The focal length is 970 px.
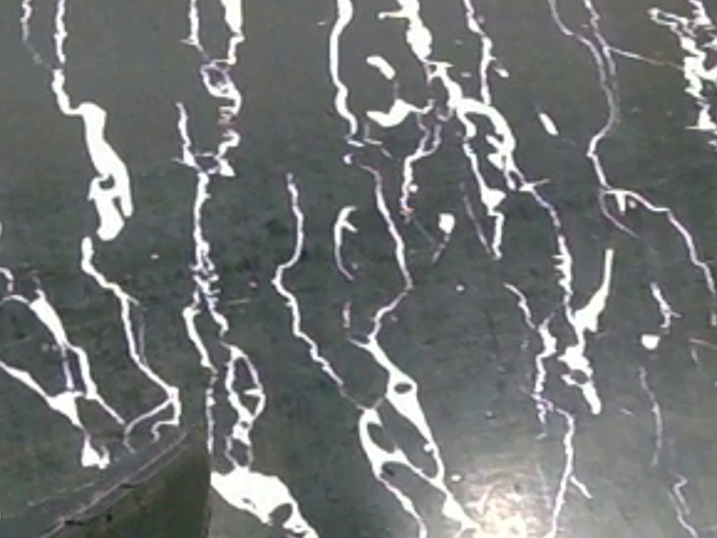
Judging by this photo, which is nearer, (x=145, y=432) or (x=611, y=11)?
(x=145, y=432)

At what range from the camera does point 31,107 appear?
0.38 m

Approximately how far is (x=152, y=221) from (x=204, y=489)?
226 millimetres

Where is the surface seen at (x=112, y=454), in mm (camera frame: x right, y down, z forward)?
(-83, 64, 342)

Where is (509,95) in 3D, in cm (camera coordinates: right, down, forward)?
(6.1, -6.9, 38.6)

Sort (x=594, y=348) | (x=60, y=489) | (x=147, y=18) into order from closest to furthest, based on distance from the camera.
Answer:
(x=60, y=489) → (x=594, y=348) → (x=147, y=18)

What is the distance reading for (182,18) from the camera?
388 millimetres

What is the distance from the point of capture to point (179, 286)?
1.177ft

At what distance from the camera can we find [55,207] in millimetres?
365

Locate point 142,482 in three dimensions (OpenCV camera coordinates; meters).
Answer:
(-0.027, 0.027, 0.126)

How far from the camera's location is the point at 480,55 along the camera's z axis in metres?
0.39

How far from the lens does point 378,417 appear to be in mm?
349

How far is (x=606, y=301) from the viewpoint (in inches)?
14.38

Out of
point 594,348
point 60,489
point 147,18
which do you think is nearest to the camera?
point 60,489

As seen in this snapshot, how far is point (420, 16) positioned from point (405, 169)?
0.07m

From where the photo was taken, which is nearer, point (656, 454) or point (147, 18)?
point (656, 454)

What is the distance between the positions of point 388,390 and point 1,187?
15.5 centimetres

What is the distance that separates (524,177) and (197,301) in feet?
0.43

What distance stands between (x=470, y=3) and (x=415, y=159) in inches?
2.84

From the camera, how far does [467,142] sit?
1.246 ft

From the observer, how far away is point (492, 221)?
0.37 meters

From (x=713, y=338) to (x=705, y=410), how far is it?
2.9 cm

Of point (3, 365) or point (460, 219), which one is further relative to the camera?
point (460, 219)
